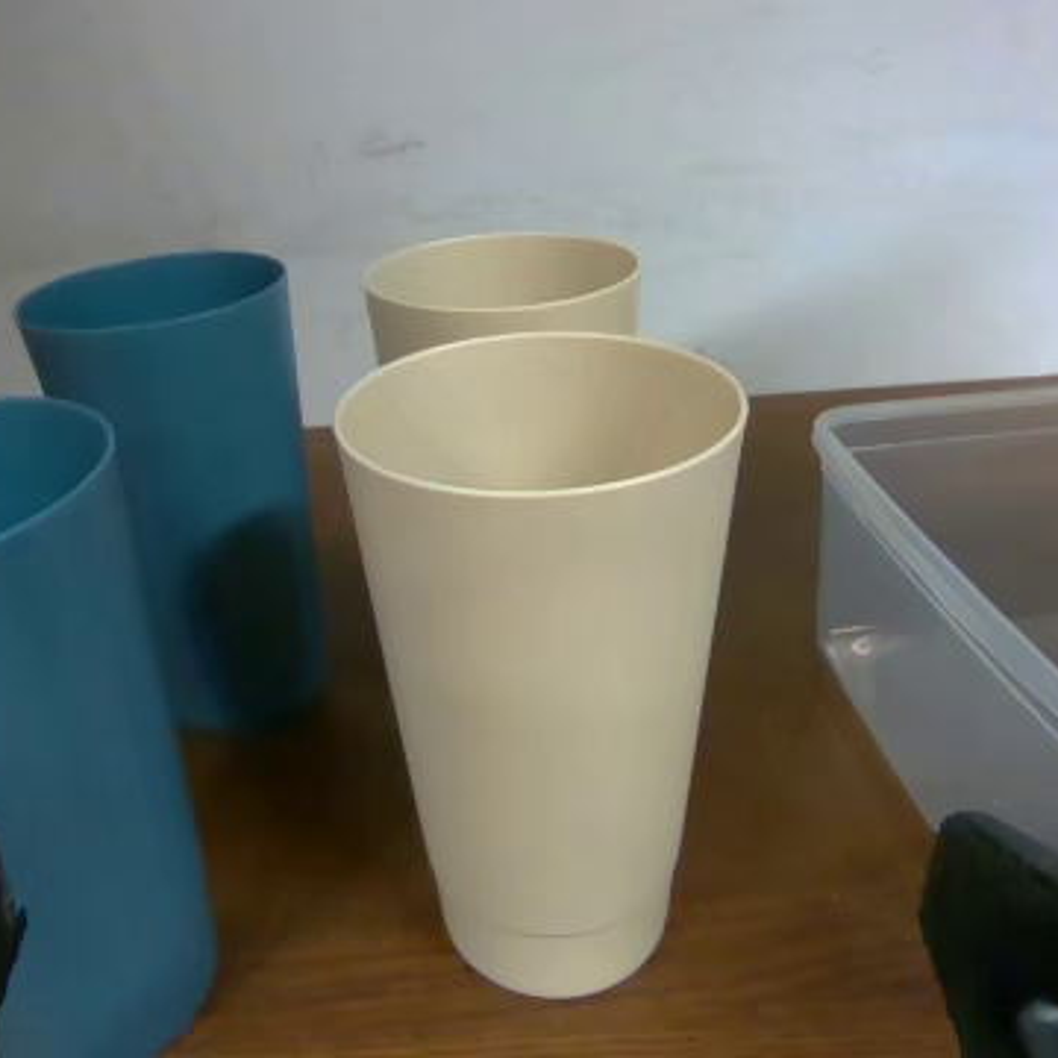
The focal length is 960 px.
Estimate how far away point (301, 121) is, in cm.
53.9
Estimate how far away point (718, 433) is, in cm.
21.1
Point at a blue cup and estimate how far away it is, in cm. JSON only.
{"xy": [160, 333], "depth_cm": 28.2}
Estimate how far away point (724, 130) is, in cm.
54.8
